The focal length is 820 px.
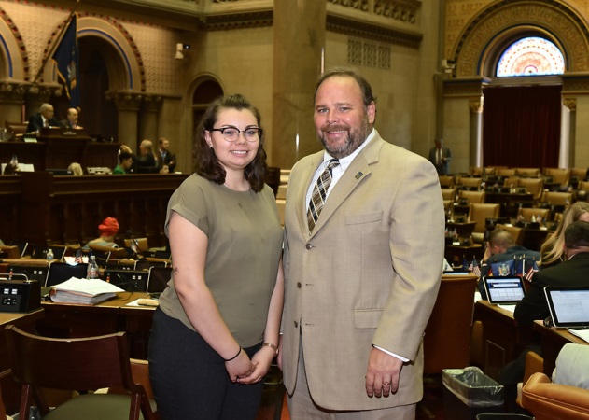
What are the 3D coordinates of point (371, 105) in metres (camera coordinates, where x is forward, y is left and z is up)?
(2.49, -0.24, 0.32)

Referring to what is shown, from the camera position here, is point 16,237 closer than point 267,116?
Yes

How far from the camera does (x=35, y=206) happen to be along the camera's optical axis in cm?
942

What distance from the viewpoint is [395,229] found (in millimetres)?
2283

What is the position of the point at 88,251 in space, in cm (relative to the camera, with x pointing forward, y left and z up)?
(675, 170, -34)

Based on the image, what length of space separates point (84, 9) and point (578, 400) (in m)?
13.4

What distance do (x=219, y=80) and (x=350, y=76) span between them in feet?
46.2

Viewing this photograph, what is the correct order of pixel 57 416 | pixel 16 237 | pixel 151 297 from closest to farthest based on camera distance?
pixel 57 416, pixel 151 297, pixel 16 237

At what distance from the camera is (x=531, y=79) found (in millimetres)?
21500

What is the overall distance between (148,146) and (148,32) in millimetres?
4426

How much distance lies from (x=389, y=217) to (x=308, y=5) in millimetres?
7917

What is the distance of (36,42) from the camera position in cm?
1362

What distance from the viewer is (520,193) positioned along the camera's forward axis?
14305mm

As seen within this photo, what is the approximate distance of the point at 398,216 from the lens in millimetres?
2279

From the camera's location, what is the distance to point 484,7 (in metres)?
20.5

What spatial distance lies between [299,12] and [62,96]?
744 cm

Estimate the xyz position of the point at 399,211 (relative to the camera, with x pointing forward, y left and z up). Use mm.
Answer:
(2281, -294, -4)

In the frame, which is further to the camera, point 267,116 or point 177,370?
point 267,116

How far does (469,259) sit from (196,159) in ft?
22.6

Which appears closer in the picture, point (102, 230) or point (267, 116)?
point (102, 230)

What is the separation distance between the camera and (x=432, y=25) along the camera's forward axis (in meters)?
19.4

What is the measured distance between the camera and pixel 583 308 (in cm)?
365

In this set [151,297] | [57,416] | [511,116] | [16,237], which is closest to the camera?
[57,416]
